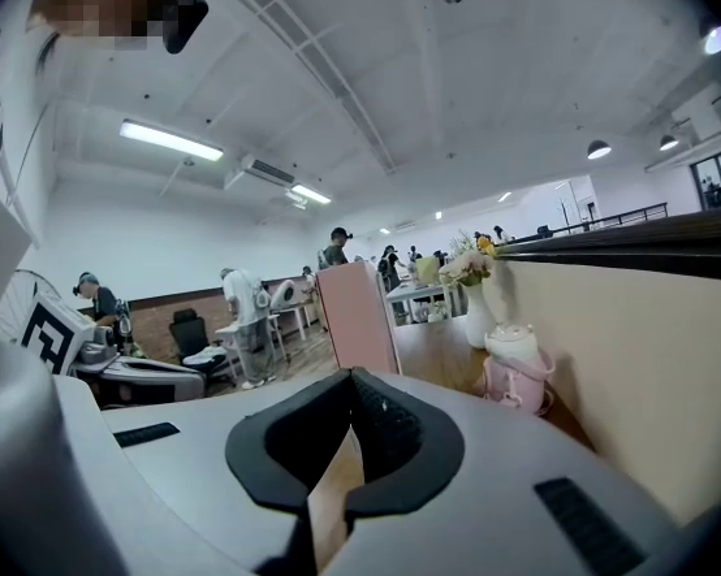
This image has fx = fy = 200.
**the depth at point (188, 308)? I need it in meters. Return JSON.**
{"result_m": 2.481}

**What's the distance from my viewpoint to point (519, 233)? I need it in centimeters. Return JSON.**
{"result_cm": 394.6}

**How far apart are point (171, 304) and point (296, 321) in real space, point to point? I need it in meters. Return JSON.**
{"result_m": 2.444}

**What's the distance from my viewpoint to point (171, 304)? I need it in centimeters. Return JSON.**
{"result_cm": 225.4}

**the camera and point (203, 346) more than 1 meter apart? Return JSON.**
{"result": true}

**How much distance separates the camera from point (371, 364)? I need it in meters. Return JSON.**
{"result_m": 0.222}

